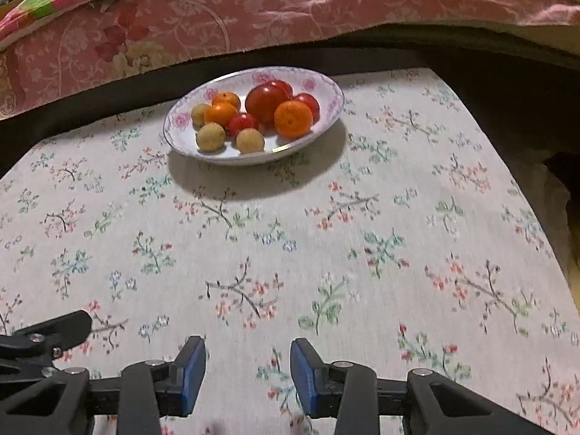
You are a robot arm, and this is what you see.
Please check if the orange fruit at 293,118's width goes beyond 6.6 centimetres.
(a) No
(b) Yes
(a)
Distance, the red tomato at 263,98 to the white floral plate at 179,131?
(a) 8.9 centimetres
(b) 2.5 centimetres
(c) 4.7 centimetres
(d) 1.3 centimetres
(a)
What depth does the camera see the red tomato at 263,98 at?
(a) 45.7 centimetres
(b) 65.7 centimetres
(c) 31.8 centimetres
(c)
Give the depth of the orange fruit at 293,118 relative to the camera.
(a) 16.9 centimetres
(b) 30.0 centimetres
(b)
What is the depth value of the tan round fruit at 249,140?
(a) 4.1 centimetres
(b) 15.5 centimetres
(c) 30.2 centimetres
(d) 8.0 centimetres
(c)
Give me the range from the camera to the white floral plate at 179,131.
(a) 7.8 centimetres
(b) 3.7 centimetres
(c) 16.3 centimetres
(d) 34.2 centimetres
(d)
